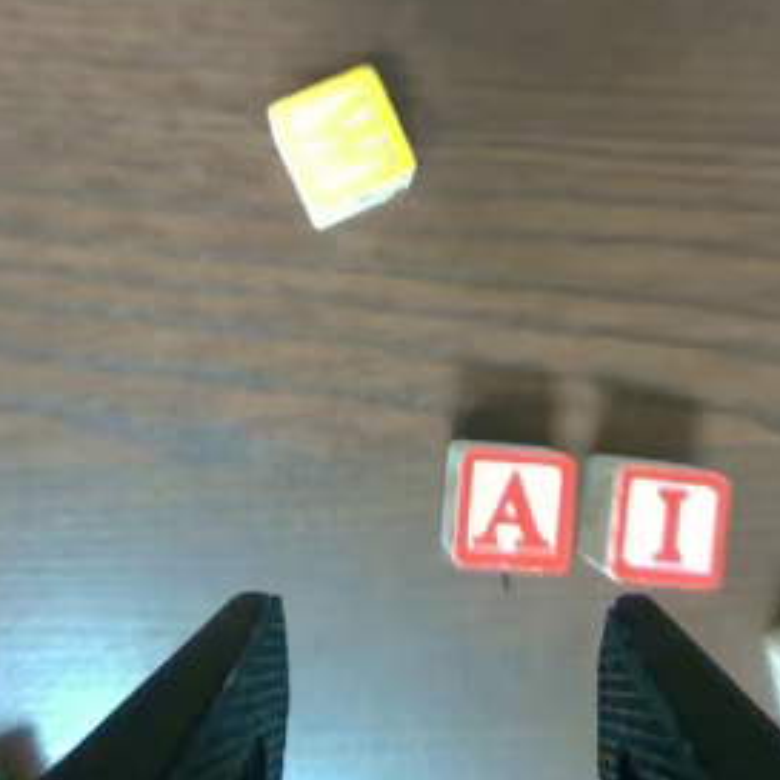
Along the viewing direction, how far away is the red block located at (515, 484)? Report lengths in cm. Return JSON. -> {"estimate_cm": 23.7}
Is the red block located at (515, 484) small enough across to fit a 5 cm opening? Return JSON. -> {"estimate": true}
